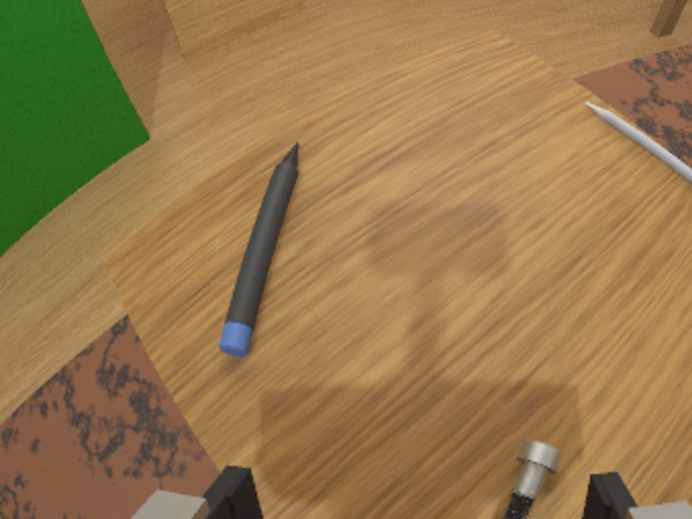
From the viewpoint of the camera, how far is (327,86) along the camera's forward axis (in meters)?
1.464

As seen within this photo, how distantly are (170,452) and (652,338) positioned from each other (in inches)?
9.99

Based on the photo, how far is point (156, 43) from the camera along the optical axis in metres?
1.871

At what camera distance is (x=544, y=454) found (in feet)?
0.491

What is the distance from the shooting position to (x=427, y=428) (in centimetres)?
18.0

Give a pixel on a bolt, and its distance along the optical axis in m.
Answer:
(529,483), 0.148 m

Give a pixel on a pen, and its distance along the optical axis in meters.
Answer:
[652, 148], 0.242 meters

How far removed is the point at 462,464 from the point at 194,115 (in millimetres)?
1581

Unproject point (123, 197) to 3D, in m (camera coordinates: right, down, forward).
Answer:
(-0.749, -0.224, 1.344)

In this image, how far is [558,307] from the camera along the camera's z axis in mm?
200

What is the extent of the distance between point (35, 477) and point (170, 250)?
15.9 cm

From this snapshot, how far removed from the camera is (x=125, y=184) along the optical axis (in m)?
1.372

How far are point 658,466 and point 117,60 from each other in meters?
2.435

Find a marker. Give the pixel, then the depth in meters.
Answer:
[258,258], 0.221 meters

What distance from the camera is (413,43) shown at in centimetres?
156.2

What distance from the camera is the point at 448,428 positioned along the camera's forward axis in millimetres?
179

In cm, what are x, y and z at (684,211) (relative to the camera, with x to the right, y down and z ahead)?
(21.3, -4.0, 22.0)
